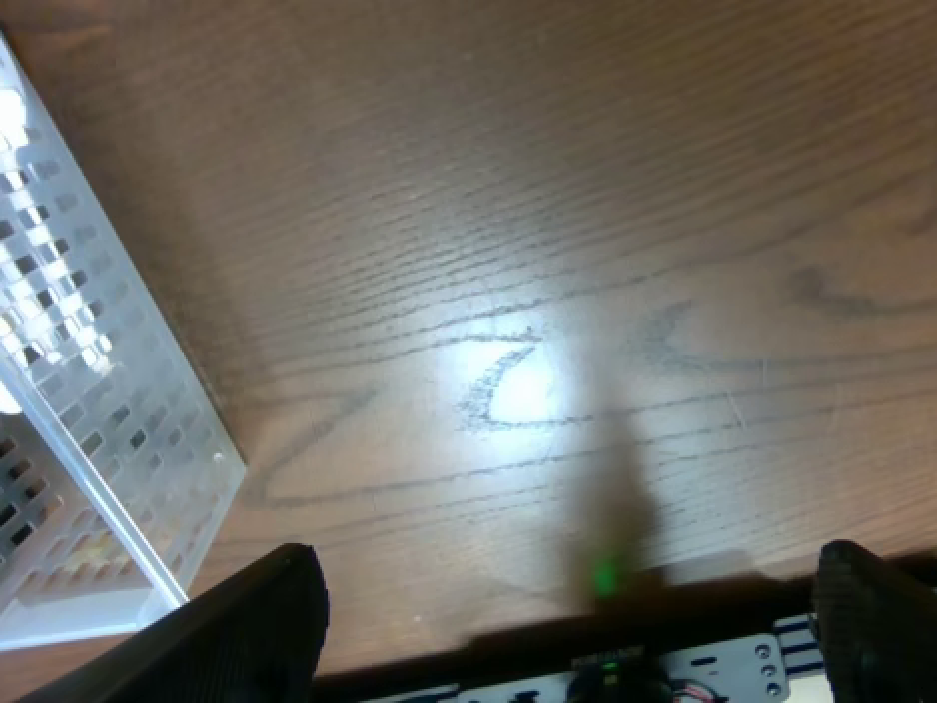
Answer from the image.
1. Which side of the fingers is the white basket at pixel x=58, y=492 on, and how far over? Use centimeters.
27.3 cm left
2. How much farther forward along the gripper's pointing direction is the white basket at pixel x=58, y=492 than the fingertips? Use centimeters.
21.4 cm
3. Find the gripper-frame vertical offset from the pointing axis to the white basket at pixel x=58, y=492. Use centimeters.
14.2 cm down
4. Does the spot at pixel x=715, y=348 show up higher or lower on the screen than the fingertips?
higher
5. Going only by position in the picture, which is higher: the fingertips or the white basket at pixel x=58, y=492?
the white basket at pixel x=58, y=492
